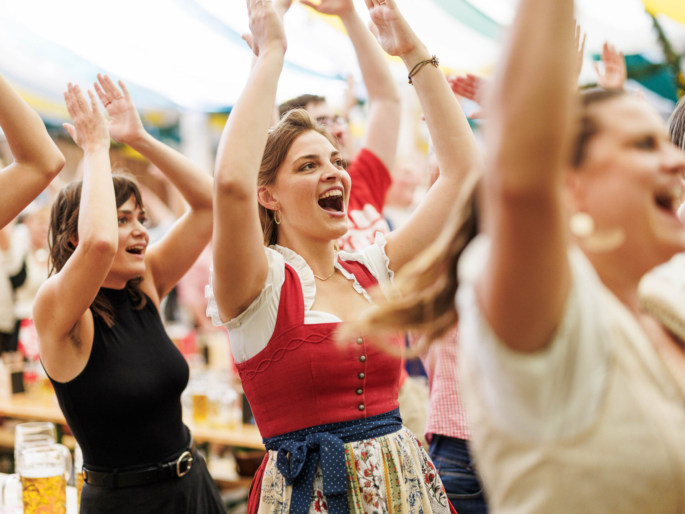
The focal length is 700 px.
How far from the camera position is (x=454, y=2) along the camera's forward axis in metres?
4.78

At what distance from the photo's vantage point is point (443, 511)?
4.47 feet

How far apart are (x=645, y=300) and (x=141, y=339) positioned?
1.38 meters

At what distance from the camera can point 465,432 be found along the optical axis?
195 cm

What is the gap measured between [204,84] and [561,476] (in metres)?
5.29

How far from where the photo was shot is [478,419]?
771 millimetres

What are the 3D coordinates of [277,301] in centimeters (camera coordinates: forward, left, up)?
(132, 12, -8)

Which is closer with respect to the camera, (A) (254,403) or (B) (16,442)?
(A) (254,403)

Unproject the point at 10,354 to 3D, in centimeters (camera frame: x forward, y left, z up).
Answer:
(476, 229, -67)

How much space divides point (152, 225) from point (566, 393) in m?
6.08

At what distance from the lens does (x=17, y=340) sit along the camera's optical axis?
5.03 metres

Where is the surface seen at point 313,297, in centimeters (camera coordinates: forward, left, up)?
(137, 6, -8)

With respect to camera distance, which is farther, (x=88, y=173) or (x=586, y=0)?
(x=586, y=0)

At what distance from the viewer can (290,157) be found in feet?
5.00

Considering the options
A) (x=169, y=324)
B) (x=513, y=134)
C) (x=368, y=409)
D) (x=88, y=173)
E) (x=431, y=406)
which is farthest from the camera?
(x=169, y=324)

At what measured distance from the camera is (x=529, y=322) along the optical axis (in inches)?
25.7

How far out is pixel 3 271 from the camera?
4.91m

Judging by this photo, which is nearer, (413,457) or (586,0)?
(413,457)

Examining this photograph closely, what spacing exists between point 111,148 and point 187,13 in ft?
14.1

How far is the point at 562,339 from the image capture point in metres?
0.67

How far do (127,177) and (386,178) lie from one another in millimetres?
837

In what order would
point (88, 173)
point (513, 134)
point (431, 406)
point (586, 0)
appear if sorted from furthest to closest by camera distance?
point (586, 0), point (431, 406), point (88, 173), point (513, 134)

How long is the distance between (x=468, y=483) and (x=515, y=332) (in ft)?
4.49
